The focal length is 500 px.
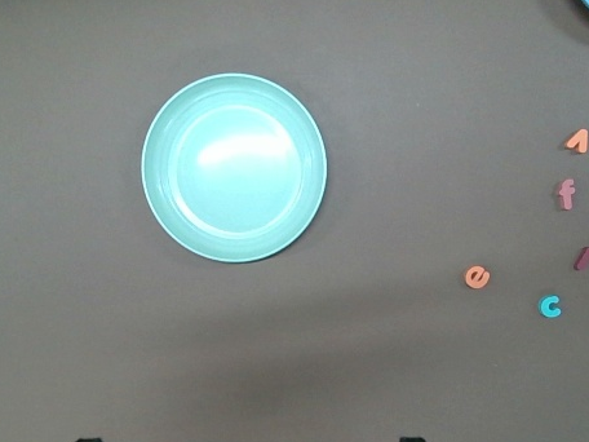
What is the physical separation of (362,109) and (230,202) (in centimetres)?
17.5

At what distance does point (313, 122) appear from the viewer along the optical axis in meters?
0.529

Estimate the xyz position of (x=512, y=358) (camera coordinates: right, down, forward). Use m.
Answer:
(0.252, 0.159, 0.571)

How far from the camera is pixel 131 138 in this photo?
1.820 feet

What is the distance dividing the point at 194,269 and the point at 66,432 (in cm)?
25.3

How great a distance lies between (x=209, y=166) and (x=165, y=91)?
0.094m

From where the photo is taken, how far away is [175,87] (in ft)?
1.813

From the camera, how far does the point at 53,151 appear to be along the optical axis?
55.4cm

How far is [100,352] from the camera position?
56.6 cm

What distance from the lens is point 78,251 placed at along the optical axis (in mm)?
560

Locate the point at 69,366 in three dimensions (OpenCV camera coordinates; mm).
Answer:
(-264, 170, 566)

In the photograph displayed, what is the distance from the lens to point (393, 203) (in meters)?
0.561

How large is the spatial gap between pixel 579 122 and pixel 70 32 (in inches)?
22.09

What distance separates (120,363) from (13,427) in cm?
15.5

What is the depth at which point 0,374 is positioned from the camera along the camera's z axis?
566 mm

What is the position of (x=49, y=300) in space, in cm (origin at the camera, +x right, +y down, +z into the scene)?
(-28.2, 9.1, 56.2)

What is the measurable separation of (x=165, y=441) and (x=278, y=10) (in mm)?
503

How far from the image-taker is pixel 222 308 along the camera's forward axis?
22.23 inches
